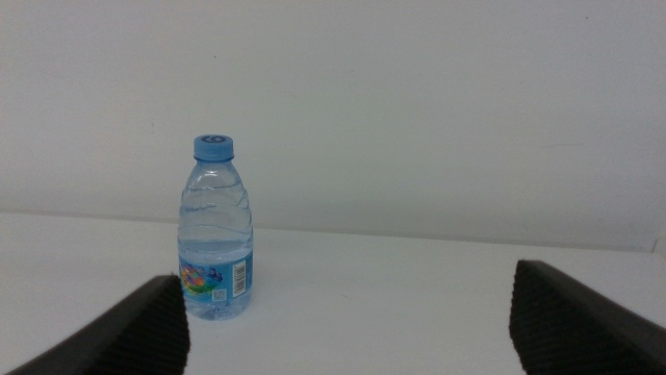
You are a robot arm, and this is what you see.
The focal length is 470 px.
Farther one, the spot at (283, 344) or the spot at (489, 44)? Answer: the spot at (489, 44)
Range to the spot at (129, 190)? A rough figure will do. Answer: approx. 67 centimetres
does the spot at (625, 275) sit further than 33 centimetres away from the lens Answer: yep
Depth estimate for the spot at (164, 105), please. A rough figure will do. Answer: approx. 62 centimetres
